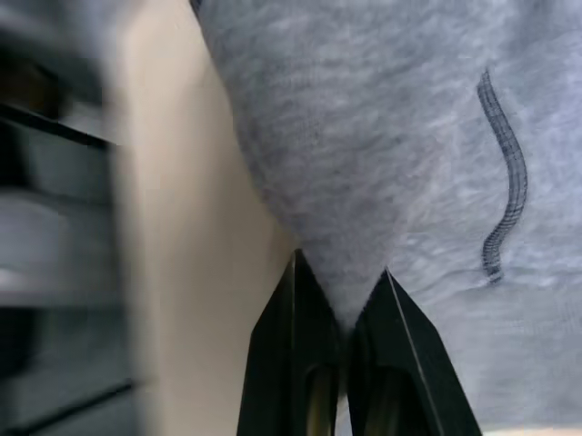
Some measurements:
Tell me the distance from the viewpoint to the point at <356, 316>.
Roughly 62 millimetres.

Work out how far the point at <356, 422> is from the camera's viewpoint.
Roughly 66 millimetres.

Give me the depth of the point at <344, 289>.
Roughly 65 millimetres.

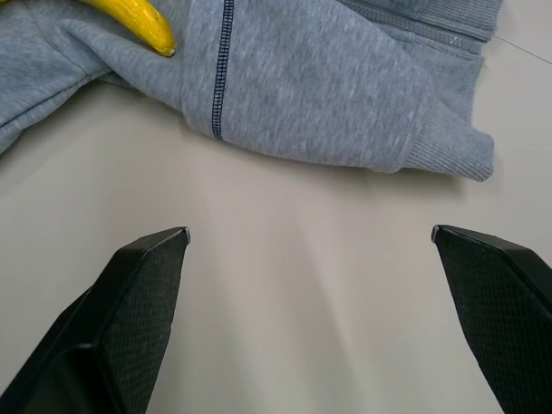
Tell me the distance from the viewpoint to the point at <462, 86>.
Roughly 232 millimetres.

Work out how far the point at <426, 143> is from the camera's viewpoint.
Roughly 175 millimetres.

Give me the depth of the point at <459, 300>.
Roughly 91 millimetres.

